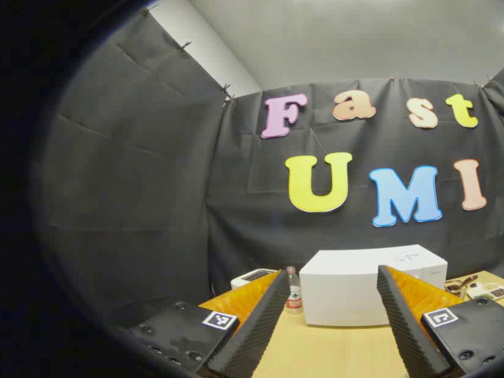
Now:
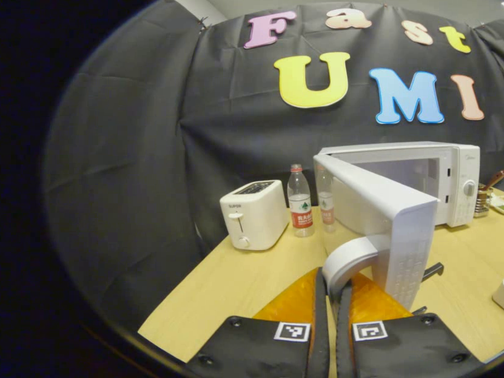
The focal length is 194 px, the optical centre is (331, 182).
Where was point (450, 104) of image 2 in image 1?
[450, 197]
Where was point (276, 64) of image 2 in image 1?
[287, 162]
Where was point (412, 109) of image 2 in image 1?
[408, 209]
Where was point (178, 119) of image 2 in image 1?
[204, 198]
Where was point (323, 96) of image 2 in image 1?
[325, 202]
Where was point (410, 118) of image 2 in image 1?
[406, 219]
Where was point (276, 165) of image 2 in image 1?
[283, 257]
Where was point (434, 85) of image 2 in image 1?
[434, 180]
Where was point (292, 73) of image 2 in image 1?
[299, 175]
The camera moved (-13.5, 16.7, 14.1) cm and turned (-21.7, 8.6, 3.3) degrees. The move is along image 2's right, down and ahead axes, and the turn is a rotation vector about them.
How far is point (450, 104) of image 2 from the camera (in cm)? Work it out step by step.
Match in image 1: (450, 197)
Lens distortion: too large to triangulate
Depth ~ 79.4 cm
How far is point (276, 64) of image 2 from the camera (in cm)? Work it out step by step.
Match in image 1: (287, 162)
Lens distortion: too large to triangulate
Depth ~ 72.2 cm
